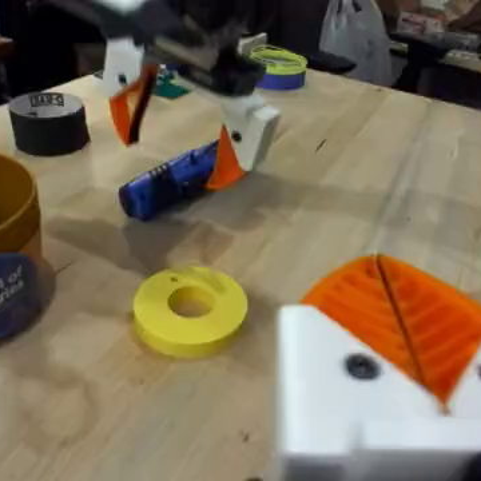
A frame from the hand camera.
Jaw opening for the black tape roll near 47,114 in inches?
3.2
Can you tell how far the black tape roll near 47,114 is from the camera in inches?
23.0
